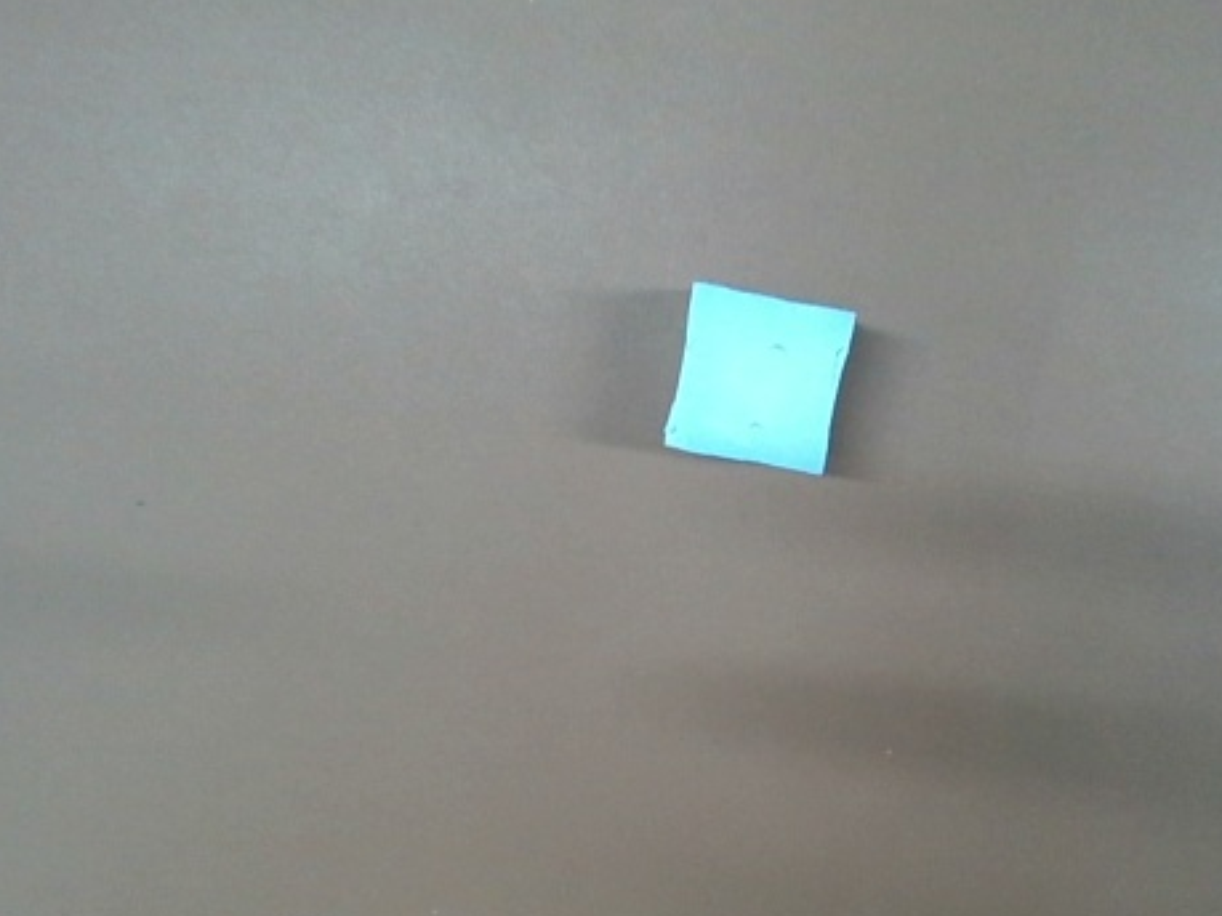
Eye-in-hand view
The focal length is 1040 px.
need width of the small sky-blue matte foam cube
5.7 centimeters
